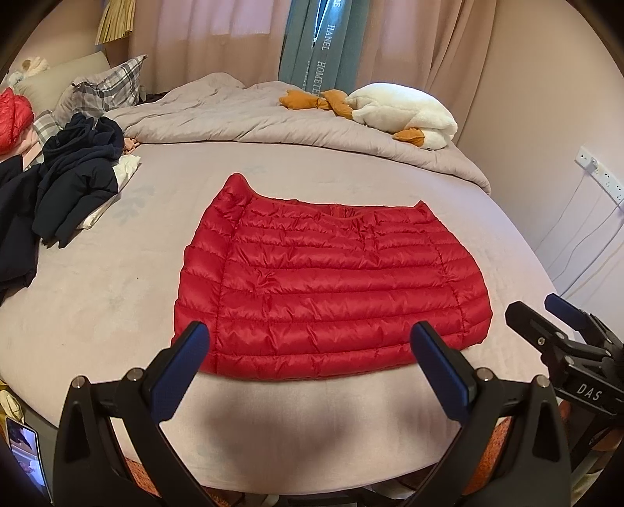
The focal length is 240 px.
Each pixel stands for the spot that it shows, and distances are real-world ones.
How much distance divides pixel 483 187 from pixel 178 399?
1149 mm

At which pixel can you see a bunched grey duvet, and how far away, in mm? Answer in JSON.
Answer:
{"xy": [254, 121], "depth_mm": 688}

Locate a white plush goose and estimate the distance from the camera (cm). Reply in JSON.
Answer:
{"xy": [402, 113], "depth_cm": 75.7}

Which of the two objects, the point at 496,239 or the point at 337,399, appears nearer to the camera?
the point at 337,399

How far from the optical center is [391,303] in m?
0.252

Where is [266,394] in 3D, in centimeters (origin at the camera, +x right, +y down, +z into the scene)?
(-5.3, 15.9, 23.8)

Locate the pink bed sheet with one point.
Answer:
(98, 281)

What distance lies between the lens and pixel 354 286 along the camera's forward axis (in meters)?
0.260

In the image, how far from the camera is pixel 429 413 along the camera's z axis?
23.6 cm

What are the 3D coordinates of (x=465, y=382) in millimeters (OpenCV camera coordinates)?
(52, 44, 61)

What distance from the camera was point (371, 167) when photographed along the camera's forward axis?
0.702 meters

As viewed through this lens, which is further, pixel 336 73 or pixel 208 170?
pixel 336 73

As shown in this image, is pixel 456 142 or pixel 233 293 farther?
pixel 456 142

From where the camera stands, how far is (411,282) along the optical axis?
0.278 metres

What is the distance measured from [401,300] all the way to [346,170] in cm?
49.8

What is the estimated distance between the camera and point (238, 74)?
1077 mm

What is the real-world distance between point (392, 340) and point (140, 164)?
2.520 ft

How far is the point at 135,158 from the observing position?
50.9 cm

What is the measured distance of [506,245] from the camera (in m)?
0.551

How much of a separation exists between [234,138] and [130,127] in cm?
42.1
